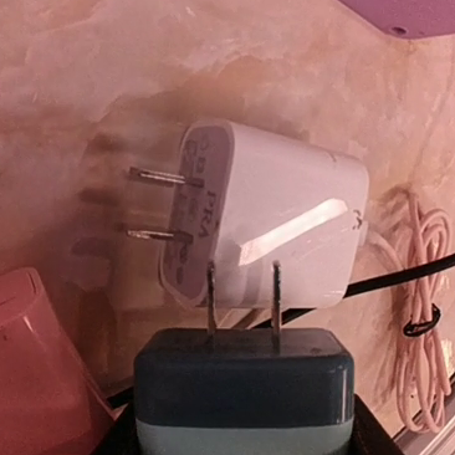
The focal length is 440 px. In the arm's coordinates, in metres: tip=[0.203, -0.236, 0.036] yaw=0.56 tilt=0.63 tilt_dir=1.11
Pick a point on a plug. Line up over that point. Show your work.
Plug: at (264, 198)
Going straight down, the gripper lands at: (241, 416)
Offset right in the image ≈ 0.007 m
Offset up in the image ≈ 0.051 m
Image right, in the arm's axes = (cos(yaw), sin(yaw)) = (cos(0.56), sin(0.56)) = (0.847, 0.531)
Image up, in the arm's axes = (-sin(yaw), cos(yaw)) = (-0.531, 0.847)
Move = offset right × image right + offset up × image up = 0.007 × (0.847, 0.531) + 0.051 × (-0.531, 0.847) = (-0.021, 0.047) m
Goal = tip + move = (0.203, -0.236) + (-0.021, 0.047) = (0.182, -0.189) m
Distance to move = √((-0.021)² + 0.047²) = 0.051 m
Lined up to begin with (within 0.02 m)? 0.051 ≥ 0.02, so no
